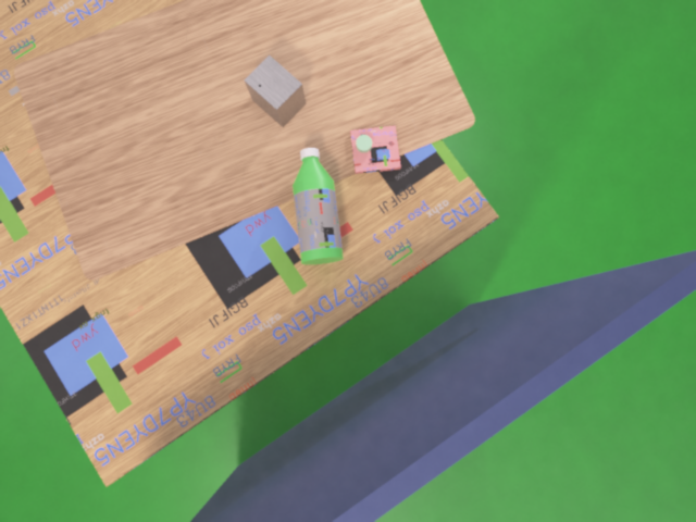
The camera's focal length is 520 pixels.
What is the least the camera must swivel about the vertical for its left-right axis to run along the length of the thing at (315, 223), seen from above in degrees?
83
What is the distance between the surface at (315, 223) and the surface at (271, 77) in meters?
0.241
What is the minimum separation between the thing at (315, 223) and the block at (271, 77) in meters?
0.064
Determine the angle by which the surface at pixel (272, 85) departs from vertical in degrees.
90
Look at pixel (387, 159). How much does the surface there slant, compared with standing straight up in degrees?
90
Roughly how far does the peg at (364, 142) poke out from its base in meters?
0.012
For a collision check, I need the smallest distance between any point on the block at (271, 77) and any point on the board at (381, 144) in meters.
0.091
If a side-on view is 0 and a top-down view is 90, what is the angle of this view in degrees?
82
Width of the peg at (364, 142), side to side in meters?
0.027
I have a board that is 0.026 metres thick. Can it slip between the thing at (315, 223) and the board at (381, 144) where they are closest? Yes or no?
Yes.
